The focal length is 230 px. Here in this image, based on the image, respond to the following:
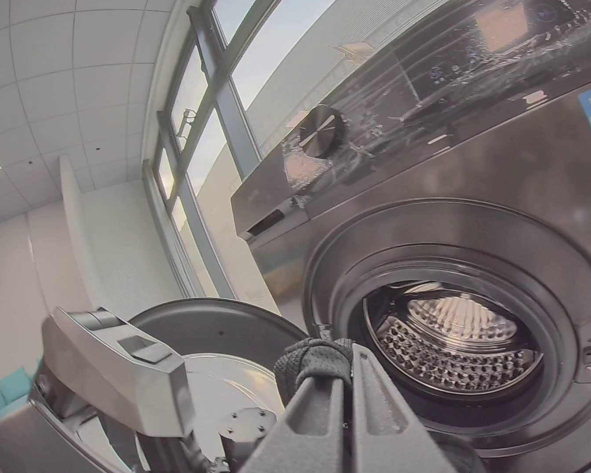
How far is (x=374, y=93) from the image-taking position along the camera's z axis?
18.9 cm

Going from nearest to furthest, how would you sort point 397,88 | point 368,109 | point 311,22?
1. point 397,88
2. point 368,109
3. point 311,22

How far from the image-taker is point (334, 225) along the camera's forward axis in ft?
0.928

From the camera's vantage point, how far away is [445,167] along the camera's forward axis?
165mm

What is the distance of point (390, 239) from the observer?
0.239 metres

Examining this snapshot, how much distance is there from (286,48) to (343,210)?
1.310 m

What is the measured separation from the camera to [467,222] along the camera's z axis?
6.66 inches

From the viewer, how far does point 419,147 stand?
17.4 cm

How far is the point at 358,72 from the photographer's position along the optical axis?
0.199 m

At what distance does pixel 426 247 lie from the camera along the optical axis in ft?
0.695

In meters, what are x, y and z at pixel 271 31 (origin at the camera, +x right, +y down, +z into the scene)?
(-0.205, -1.234, 1.101)

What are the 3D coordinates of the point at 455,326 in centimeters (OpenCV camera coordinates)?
(40.1, 24.1, 47.6)

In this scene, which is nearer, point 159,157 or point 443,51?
point 443,51

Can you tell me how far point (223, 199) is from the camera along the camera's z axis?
210.7 centimetres

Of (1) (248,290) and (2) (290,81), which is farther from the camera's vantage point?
(1) (248,290)

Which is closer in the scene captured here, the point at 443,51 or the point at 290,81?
the point at 443,51

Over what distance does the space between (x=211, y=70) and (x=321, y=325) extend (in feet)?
6.114

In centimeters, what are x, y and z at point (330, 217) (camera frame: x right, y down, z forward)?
(4.3, -2.3, 28.3)

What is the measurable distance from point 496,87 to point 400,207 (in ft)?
0.460

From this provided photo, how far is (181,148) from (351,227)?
2.805 m

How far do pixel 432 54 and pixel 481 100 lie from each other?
60mm

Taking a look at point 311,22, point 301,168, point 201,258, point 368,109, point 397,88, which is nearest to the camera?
point 397,88

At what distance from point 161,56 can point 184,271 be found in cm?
287.7
